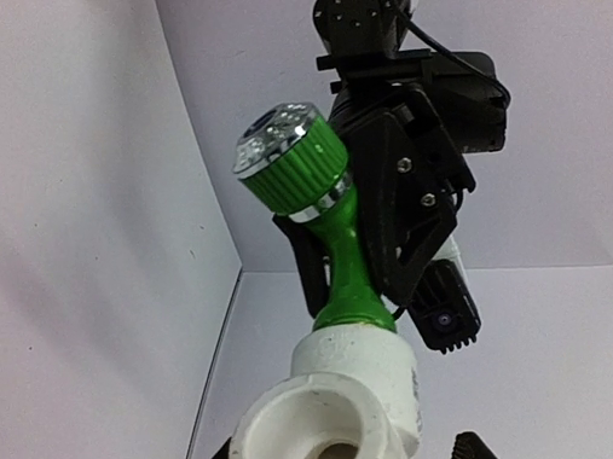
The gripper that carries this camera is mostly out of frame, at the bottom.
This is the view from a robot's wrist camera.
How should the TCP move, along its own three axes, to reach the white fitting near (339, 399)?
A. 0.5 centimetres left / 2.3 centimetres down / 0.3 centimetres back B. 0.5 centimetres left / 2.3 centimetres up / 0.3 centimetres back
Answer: B.
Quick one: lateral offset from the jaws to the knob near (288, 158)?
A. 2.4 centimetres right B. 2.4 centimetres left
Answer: B.
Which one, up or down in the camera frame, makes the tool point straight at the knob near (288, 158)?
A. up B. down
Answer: A.
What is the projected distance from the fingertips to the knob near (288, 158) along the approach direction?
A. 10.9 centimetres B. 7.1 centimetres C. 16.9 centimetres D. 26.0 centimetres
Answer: B.
